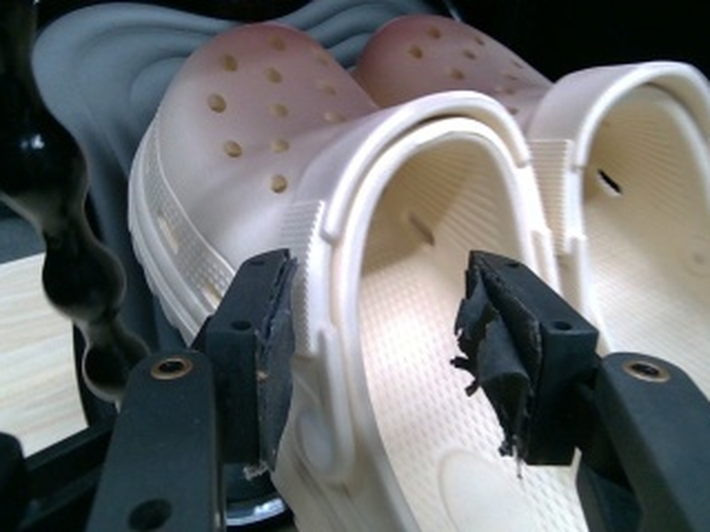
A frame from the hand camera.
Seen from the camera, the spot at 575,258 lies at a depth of sixteen centimetres.
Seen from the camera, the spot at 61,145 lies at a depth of nine centimetres.
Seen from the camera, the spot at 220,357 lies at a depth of seven centimetres.
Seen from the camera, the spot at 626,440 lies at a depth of six centimetres.
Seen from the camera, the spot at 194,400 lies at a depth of six centimetres.
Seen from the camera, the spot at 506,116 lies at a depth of fourteen centimetres.
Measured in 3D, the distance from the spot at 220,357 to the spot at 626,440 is six centimetres.
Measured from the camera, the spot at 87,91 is twenty-four centimetres away.
